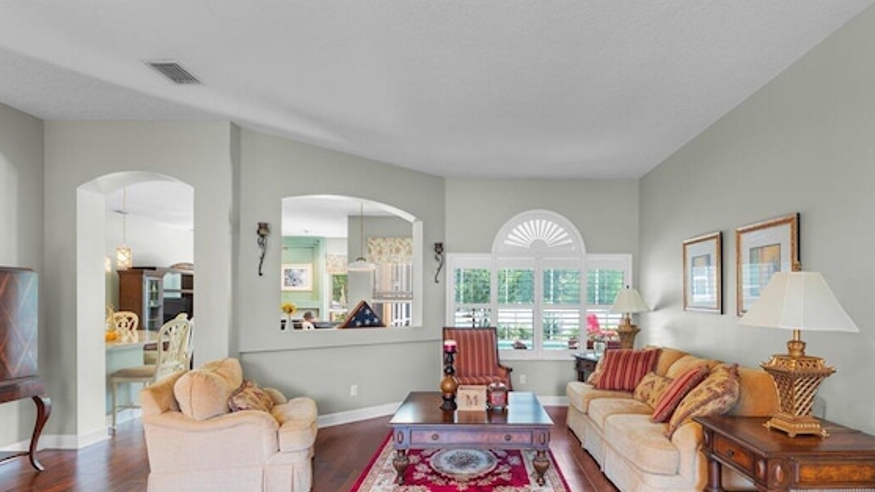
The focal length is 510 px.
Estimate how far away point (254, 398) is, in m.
3.805
